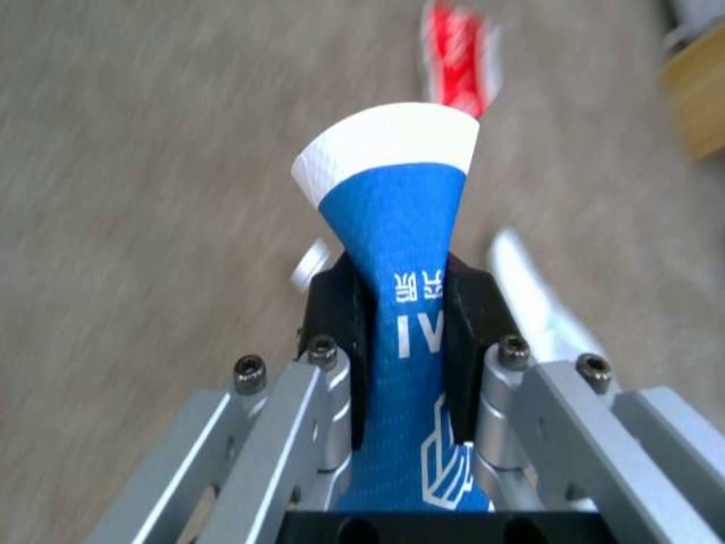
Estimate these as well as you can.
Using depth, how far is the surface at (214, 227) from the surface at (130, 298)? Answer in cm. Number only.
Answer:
9.7
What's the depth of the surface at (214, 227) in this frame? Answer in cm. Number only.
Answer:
40.2
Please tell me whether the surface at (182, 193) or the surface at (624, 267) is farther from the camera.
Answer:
surface at (624, 267)
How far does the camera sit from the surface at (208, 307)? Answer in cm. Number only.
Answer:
37.9
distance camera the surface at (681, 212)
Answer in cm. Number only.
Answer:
92.5
